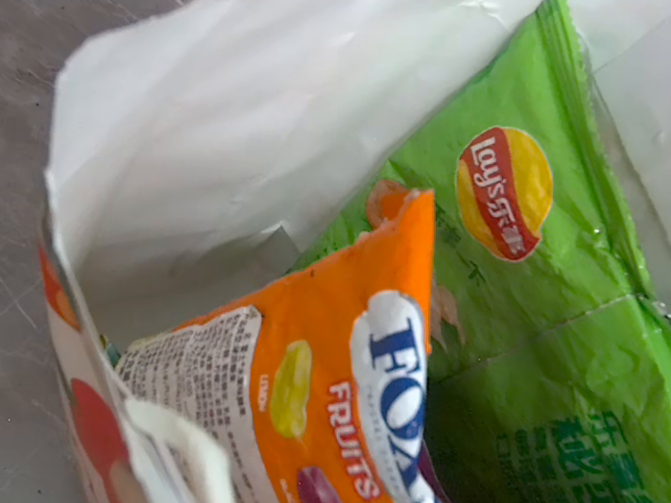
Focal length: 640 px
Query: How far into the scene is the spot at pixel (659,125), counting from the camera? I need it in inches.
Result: 7.2 in or so.
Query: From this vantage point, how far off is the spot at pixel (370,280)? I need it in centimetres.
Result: About 11.3 cm.
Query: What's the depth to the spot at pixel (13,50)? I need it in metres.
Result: Around 0.389 m.
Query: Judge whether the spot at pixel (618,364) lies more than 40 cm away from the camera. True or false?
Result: false
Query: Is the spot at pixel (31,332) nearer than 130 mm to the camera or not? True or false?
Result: false
